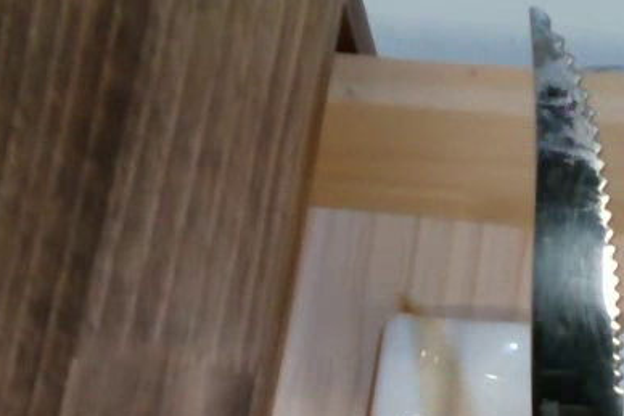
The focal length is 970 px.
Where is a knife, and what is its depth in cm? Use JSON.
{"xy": [574, 375], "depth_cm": 16.8}
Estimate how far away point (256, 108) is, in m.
0.258
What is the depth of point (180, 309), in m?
0.247
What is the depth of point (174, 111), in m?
0.261
